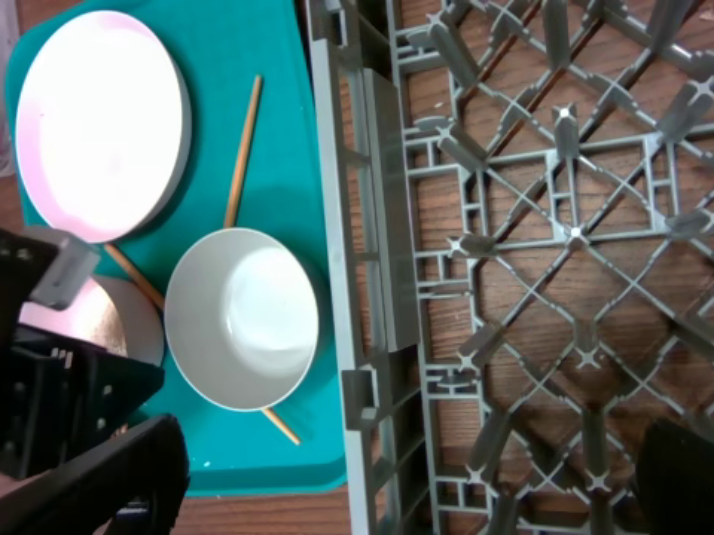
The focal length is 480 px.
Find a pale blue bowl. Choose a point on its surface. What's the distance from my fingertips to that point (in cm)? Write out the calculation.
Where the fingertips would meet: pixel (408, 442), depth ≈ 9.5 cm
Pale blue bowl: pixel (243, 321), depth ≈ 36.2 cm
Ahead = object depth - fingertip depth = 36.2 - 9.5 = 26.7 cm
Right of the fingertips ≈ -12.4 cm
Down from the fingertips ≈ 0.8 cm
Straight-line distance = sqrt(ahead^2 + right^2 + down^2) = sqrt(26.7^2 + (-12.4)^2 + 0.8^2) = 29.4 cm
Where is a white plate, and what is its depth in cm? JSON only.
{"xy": [101, 127], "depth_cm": 40.8}
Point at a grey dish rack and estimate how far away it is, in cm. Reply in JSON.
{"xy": [577, 237], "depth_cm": 27.7}
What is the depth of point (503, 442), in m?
0.262
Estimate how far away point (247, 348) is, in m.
0.361
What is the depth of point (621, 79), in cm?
25.6
